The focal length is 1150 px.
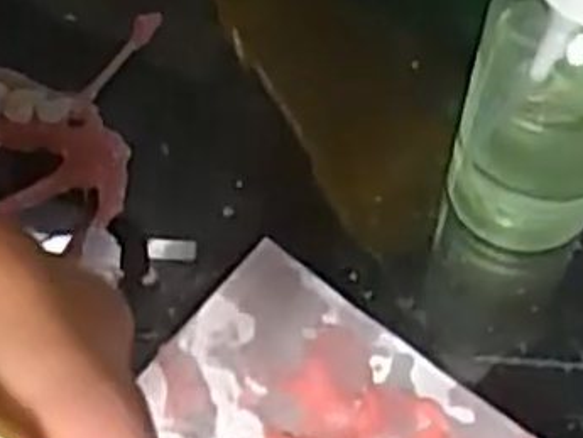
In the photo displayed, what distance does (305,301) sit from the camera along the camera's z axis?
0.256m

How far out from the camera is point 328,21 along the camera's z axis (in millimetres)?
451

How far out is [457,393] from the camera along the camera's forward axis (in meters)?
0.245

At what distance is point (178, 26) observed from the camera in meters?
0.483

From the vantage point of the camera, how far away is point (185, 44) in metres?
0.489

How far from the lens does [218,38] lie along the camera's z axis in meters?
0.483

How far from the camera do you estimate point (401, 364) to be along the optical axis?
24.9cm

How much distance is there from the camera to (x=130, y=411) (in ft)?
0.425

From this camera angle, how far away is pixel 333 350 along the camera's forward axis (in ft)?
0.824
